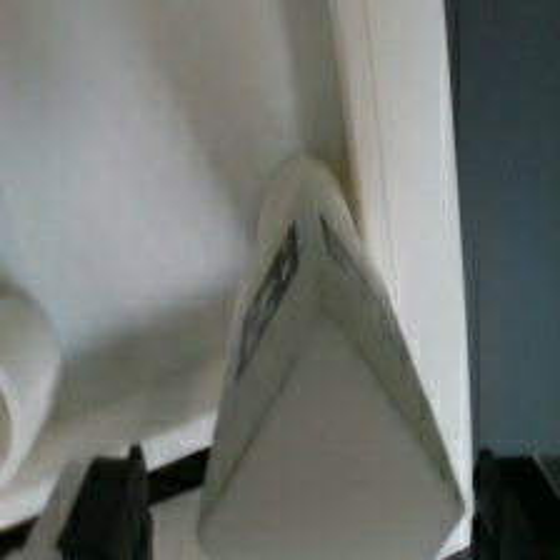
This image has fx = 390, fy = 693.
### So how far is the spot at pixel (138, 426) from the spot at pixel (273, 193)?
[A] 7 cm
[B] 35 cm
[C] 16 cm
[A] 7 cm

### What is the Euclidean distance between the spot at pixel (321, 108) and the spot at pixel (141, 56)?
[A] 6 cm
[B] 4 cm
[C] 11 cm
[A] 6 cm

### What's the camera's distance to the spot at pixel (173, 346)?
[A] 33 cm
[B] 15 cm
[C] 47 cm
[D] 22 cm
[B] 15 cm

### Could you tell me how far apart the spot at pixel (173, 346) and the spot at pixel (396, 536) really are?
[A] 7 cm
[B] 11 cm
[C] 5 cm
[B] 11 cm

